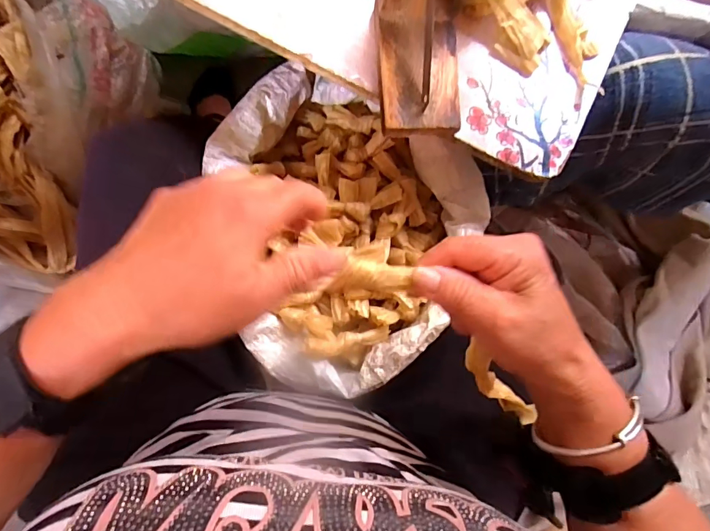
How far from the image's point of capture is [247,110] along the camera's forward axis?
1.410 ft

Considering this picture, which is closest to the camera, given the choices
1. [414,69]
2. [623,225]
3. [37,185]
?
[414,69]

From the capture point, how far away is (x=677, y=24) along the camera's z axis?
18.31 inches

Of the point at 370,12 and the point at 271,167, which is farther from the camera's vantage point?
the point at 271,167

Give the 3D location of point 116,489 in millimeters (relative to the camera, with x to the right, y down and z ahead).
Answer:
(-105, 98, 190)

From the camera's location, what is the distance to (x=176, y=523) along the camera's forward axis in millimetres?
174

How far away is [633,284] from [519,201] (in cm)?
23.3

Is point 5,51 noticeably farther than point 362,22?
Yes

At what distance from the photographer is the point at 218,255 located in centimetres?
20.9

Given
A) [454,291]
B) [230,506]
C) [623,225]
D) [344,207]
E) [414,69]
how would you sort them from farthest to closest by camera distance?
1. [623,225]
2. [344,207]
3. [414,69]
4. [454,291]
5. [230,506]

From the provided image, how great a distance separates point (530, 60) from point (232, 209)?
294 mm

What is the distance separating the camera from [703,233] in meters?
0.735

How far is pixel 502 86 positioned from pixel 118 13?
0.727 m

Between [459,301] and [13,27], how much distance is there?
73.4 centimetres

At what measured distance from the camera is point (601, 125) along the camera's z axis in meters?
0.447

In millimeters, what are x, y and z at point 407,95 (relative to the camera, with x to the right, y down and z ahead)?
(40, -130, 345)

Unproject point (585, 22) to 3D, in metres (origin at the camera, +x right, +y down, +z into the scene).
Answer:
(0.199, -0.210, 0.393)

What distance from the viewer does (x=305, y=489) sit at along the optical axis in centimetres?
20.4

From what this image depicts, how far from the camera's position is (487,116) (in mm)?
372

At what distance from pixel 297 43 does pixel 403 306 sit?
0.243 metres

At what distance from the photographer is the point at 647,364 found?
2.243 ft

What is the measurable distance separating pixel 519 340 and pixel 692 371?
651 millimetres

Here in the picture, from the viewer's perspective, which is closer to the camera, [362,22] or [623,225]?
[362,22]
